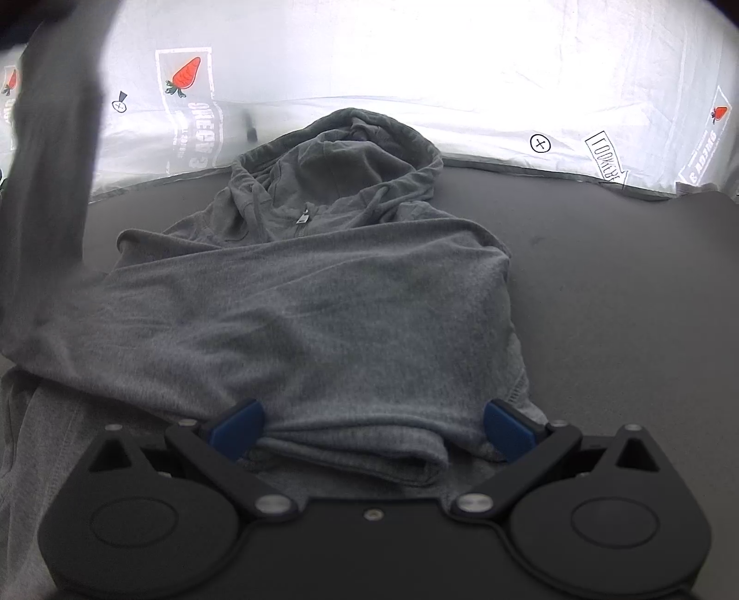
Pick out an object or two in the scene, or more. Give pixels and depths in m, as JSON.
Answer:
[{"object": "grey hoodie", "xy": [324, 300], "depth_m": 0.186}]

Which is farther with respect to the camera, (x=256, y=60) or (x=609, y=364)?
(x=256, y=60)

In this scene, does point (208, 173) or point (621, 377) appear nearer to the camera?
point (621, 377)

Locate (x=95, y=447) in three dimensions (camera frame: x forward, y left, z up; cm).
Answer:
(6.1, 7.1, -3.2)

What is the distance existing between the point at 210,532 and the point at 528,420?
9.3 cm

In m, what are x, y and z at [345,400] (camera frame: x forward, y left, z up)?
(0.135, 0.013, -0.032)

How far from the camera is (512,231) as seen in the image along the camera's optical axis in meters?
0.307

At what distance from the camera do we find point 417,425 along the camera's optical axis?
0.120 metres

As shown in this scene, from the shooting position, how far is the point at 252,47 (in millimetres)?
273

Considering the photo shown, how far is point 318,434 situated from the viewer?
120 millimetres

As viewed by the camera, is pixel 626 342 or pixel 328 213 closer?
pixel 626 342

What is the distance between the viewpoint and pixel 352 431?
118mm

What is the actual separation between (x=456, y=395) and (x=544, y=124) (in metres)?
0.399

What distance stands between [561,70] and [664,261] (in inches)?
9.99

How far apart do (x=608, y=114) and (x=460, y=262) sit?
37.1 cm

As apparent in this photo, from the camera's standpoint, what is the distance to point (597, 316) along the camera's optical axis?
0.735 ft

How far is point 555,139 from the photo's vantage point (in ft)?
1.230

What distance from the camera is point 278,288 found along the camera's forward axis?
0.646 feet
